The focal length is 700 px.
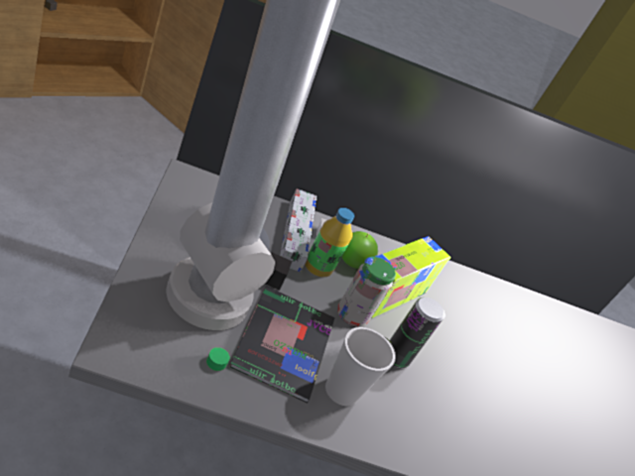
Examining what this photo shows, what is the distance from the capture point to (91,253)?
1.98 m

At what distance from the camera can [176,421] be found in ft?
5.53

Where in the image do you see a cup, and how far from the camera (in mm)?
(353,373), 1057 mm

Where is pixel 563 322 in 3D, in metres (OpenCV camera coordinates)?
(0.518, 0.180, 1.511)

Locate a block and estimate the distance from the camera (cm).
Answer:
[279, 272], 123.2 cm

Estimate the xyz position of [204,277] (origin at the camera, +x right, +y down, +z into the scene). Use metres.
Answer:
(-0.174, 0.060, 1.069)

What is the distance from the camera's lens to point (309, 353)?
45.59 inches

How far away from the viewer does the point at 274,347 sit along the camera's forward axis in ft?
3.74

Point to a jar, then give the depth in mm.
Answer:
(366, 292), 1201 mm

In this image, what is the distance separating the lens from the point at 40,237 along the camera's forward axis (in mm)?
1952

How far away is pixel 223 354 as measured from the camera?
107.7 centimetres

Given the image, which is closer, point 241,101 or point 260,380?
point 241,101

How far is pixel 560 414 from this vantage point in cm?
129.5

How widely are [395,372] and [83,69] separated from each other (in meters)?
1.95

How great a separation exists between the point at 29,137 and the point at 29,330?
2.661 ft

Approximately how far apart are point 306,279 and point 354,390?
0.934ft

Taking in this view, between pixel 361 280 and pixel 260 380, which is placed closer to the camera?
pixel 260 380

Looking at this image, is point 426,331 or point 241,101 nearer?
point 241,101

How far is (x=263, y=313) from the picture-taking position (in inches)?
46.67

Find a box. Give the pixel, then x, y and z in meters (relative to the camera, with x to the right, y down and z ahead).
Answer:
(412,272), at (0.169, 0.061, 1.266)

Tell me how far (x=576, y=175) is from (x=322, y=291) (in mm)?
713
